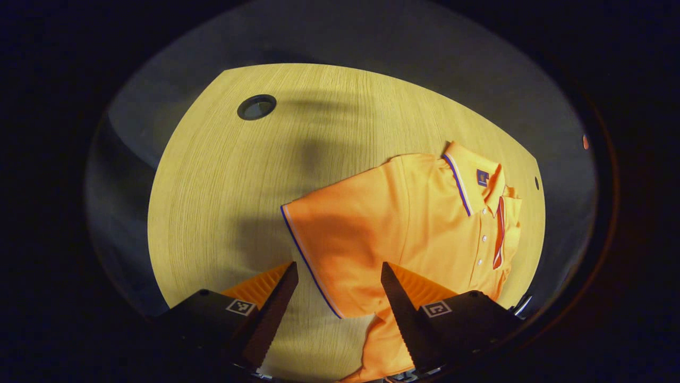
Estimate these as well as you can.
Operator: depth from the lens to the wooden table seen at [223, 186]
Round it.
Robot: About 16 cm.
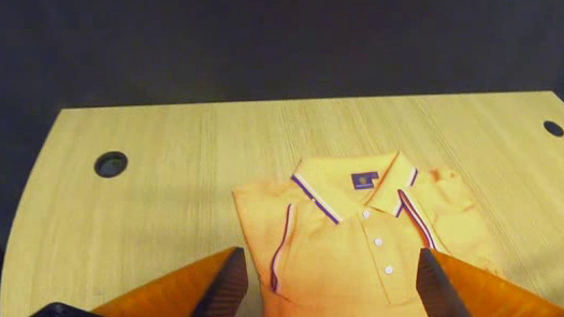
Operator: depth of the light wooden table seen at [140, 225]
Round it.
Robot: About 43 cm.
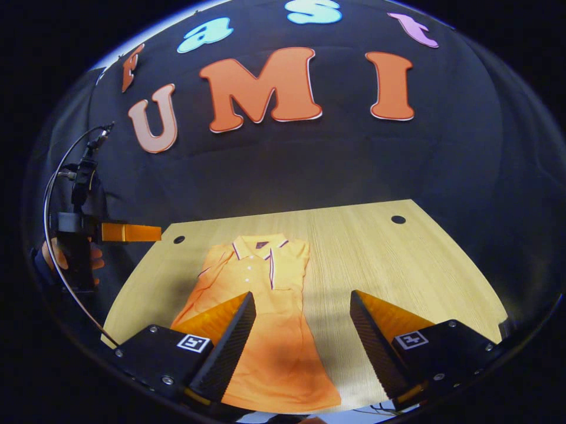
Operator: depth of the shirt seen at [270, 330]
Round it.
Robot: About 30 cm.
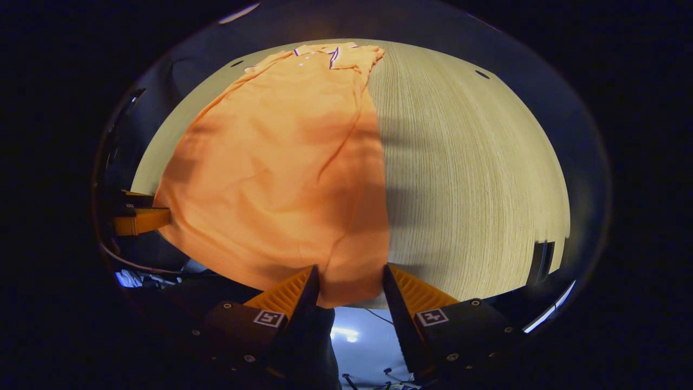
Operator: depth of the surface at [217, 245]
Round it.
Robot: About 14 cm.
